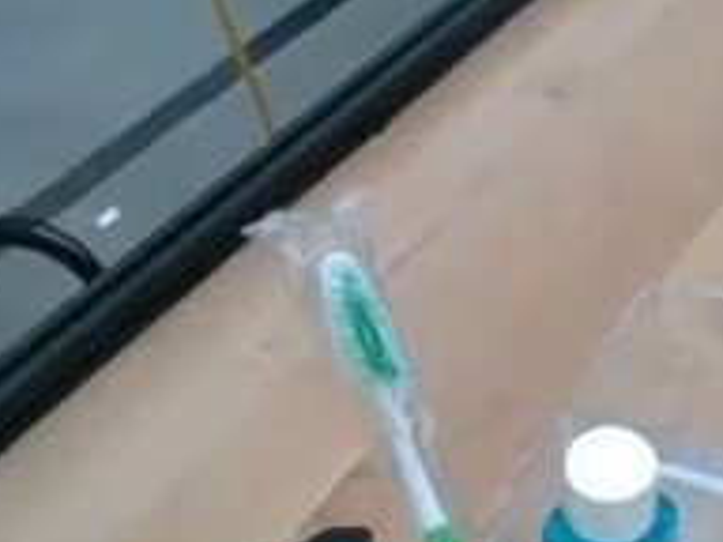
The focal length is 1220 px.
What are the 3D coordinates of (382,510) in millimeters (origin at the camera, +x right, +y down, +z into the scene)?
(8, 79, 403)

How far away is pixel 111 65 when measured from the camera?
2.330 meters

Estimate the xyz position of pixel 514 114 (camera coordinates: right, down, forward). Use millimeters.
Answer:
(72, -71, 563)

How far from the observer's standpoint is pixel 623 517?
0.989 ft

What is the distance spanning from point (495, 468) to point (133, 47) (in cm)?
206.5

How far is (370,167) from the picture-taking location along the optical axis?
1.793 feet

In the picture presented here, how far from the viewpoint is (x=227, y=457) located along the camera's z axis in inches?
16.94

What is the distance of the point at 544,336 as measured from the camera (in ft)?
1.490

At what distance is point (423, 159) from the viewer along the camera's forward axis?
546 mm

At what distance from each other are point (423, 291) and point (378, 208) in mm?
58

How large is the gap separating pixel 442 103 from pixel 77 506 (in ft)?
0.847

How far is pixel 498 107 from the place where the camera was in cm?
57.0

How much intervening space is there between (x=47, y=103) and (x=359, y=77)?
1.777m

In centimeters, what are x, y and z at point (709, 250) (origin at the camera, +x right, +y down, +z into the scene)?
(14.0, -0.8, 47.7)

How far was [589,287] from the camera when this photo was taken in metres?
0.471

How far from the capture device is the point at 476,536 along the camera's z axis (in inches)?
15.32
